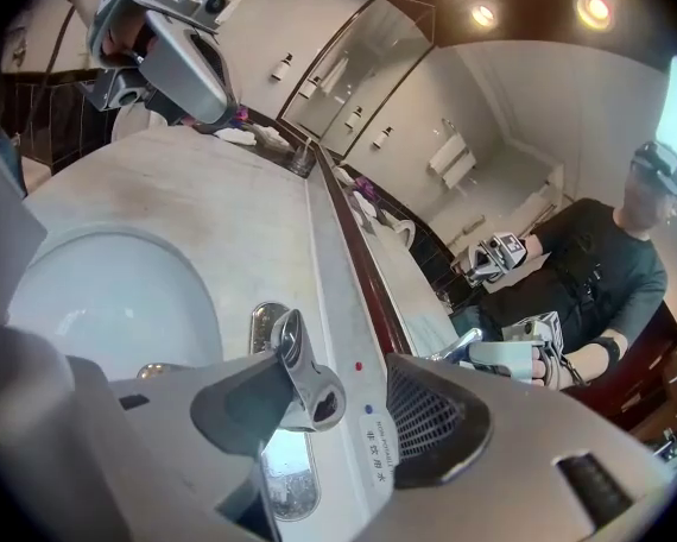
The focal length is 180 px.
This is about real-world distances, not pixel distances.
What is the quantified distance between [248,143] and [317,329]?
0.77 m

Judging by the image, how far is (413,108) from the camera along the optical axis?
2.973ft

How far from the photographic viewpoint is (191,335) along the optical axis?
177 mm

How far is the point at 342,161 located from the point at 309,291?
116.6cm

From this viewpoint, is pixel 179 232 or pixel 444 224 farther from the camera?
pixel 444 224

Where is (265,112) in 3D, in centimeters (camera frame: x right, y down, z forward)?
(-44.7, -94.5, 80.9)

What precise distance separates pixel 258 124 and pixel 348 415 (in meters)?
1.32

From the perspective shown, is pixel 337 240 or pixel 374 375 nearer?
pixel 374 375

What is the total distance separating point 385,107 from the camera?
90.4cm

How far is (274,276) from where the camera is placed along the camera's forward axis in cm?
30.1

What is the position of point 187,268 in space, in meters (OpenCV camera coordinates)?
(-0.221, -0.002, 0.217)

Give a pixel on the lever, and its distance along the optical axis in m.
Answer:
(301, 369), 0.107 m

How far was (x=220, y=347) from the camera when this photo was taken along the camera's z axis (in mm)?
187

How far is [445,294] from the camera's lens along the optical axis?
179.4 centimetres

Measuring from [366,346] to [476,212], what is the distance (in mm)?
1734

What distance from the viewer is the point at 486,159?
1176 mm

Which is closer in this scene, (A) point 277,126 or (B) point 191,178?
(B) point 191,178

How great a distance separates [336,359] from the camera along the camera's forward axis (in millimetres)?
251
